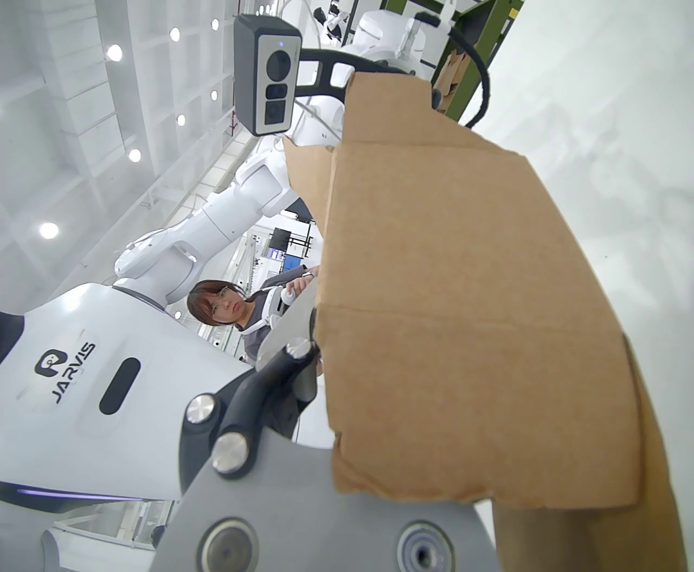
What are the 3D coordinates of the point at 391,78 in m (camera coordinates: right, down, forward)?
(0.022, -0.082, 0.103)

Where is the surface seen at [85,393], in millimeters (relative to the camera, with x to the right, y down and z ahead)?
(-286, 134, 274)

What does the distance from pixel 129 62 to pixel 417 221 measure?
19.321 feet

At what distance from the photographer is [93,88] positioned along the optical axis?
342.7 centimetres

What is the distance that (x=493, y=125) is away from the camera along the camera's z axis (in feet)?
1.283

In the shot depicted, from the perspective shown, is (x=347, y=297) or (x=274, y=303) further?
(x=274, y=303)

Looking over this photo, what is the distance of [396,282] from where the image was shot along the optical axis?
0.203 ft

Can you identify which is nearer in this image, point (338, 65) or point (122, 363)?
point (338, 65)

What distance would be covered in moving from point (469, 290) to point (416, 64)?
25.4cm

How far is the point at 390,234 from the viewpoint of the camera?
6.8 cm

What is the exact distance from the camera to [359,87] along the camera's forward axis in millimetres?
103

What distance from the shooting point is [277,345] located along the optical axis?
0.089 meters

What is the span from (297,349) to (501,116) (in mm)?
479

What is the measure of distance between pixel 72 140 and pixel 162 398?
5.280 meters

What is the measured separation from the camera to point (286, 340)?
0.294ft

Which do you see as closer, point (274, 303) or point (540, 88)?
point (540, 88)

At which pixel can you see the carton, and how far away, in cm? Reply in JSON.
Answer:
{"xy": [476, 336], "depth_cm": 5.6}

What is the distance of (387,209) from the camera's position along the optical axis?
7.2 centimetres
